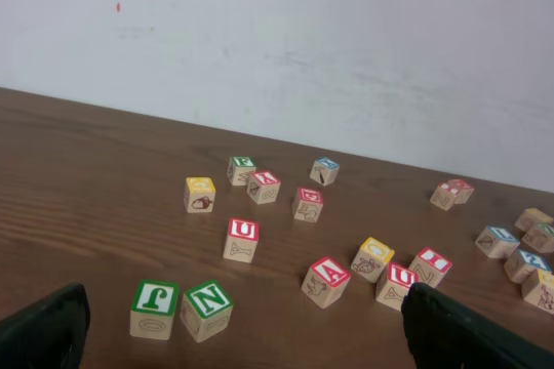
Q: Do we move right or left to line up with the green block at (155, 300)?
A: Left
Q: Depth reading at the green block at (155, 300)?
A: Around 247 millimetres
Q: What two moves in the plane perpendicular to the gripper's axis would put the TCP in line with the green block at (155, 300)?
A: 65 millimetres left and 114 millimetres down
